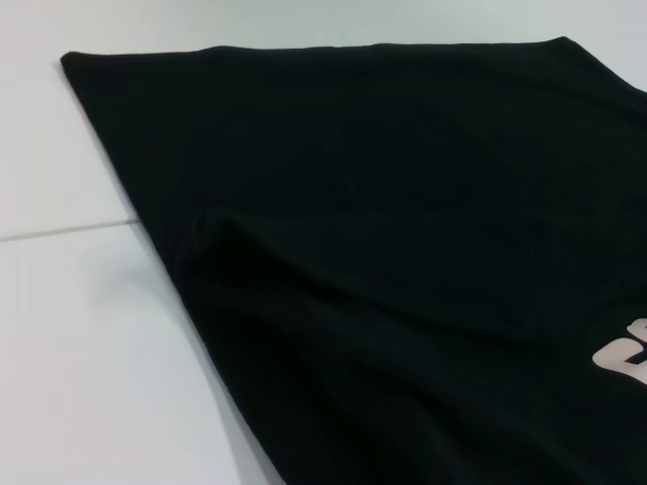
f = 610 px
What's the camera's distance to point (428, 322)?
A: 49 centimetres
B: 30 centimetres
B
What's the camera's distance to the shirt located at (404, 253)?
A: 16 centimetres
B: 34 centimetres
B
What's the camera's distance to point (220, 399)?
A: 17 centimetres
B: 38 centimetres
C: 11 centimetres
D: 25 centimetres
D
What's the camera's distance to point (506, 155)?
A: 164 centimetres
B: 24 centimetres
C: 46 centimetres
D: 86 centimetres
C
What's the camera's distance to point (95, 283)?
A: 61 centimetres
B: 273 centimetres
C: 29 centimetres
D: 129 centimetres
C
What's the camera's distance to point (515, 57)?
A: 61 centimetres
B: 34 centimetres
A
